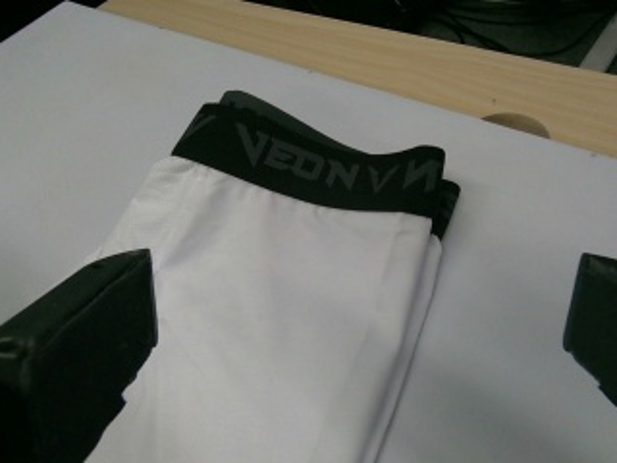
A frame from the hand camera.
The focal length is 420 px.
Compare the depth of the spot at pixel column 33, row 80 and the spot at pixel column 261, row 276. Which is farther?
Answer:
the spot at pixel column 33, row 80
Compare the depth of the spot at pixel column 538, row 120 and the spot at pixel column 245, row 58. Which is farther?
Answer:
the spot at pixel column 245, row 58
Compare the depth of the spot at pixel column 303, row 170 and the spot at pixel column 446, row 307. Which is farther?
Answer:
the spot at pixel column 303, row 170
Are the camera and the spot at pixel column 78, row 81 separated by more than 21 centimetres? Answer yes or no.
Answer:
yes
